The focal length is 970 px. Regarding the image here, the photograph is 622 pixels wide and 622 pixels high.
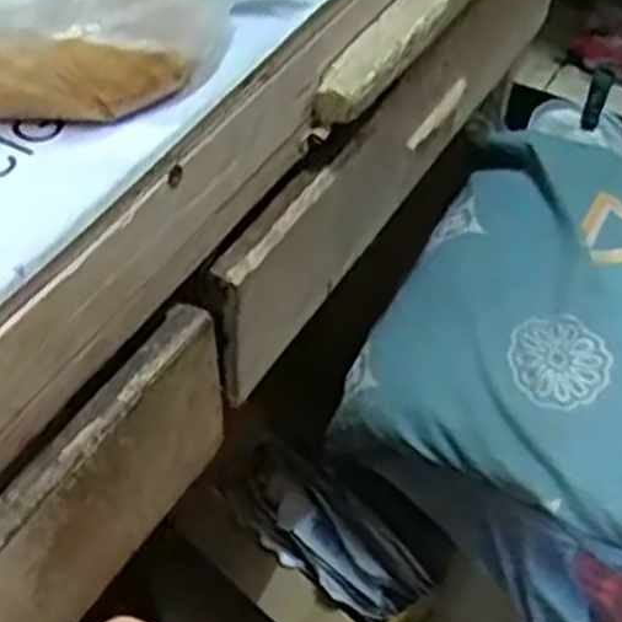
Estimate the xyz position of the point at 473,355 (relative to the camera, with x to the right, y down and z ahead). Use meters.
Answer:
(0.116, 0.033, 0.709)

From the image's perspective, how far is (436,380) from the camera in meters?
0.711

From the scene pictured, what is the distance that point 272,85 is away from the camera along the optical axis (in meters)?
0.464

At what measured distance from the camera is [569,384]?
672mm

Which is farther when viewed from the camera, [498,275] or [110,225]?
[498,275]

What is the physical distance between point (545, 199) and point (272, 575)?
428 millimetres

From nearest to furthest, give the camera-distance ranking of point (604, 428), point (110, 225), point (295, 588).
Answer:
point (110, 225), point (604, 428), point (295, 588)

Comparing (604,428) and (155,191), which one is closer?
(155,191)

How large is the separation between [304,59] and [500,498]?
0.369 m

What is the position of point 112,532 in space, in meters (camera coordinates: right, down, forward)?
(-0.092, 0.102, 0.440)

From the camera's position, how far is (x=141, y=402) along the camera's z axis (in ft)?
1.409

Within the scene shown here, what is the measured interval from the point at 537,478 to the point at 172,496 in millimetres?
285

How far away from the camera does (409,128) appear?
2.040 feet

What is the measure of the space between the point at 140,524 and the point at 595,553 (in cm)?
37.0

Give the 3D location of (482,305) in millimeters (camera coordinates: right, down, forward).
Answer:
(128, -4, 743)

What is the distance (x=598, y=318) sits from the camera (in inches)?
27.81

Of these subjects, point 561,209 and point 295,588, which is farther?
point 295,588

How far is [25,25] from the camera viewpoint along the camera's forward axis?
0.358 meters

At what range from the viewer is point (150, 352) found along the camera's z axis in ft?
1.436

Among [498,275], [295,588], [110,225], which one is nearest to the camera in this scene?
[110,225]

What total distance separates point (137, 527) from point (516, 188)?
477 millimetres

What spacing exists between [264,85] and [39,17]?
124 millimetres

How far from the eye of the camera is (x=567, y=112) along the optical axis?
3.059ft
